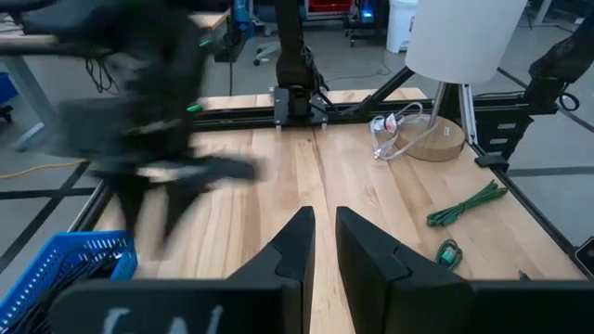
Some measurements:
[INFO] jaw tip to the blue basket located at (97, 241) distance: 42.6 cm
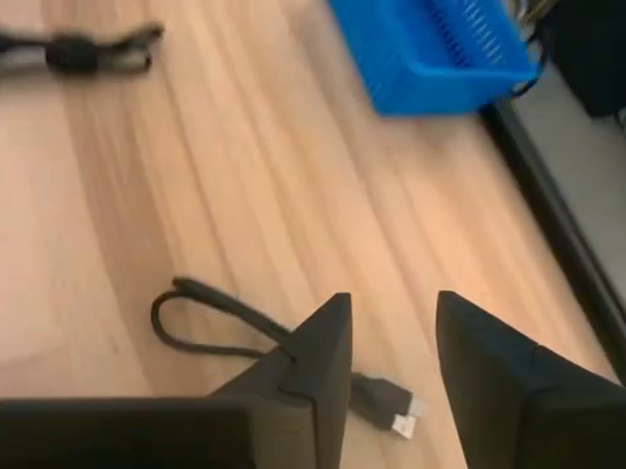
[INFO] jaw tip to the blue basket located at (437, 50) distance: 29.1 cm
